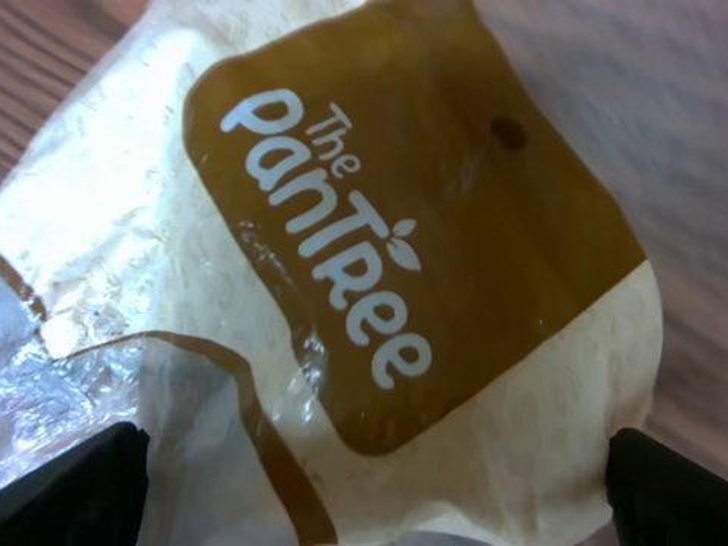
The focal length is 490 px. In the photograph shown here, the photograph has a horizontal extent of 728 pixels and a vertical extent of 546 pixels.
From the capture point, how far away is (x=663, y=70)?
0.10 m

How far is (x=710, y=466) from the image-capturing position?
0.365 ft

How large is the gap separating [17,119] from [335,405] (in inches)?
4.75

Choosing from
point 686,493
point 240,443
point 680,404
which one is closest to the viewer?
point 686,493

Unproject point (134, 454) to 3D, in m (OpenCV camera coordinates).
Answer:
(-0.042, 0.033, 0.093)

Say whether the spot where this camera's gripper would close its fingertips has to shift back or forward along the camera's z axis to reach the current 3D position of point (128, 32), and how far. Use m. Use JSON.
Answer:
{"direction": "forward", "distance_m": 0.028}

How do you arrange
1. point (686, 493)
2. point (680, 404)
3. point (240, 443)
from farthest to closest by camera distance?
point (680, 404) → point (240, 443) → point (686, 493)

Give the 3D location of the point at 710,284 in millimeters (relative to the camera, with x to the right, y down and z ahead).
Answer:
(77, 3, 104)

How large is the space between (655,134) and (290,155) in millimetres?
77

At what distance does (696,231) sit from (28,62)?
0.17 meters

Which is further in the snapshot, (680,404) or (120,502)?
(680,404)

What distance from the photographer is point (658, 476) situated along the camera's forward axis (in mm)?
76

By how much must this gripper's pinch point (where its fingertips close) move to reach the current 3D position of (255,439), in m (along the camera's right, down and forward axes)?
(-0.024, -0.005, -0.007)

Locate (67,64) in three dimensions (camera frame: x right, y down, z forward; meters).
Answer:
(-0.076, -0.054, 0.130)

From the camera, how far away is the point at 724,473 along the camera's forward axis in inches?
4.36

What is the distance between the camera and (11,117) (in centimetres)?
13.6

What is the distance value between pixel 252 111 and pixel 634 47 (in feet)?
0.26

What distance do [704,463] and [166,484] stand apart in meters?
0.12

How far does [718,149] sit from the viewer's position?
99mm

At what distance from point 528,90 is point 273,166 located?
5.8cm

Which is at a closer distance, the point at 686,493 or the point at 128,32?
the point at 686,493

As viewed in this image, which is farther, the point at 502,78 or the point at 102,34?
the point at 102,34

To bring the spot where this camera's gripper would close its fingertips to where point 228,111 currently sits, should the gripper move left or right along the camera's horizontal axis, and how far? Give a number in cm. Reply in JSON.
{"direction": "left", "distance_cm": 3.1}

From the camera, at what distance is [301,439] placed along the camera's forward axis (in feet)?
0.28

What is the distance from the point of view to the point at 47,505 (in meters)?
0.07

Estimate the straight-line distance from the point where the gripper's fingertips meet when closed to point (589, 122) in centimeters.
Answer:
8.1

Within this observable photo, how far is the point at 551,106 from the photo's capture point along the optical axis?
105 mm
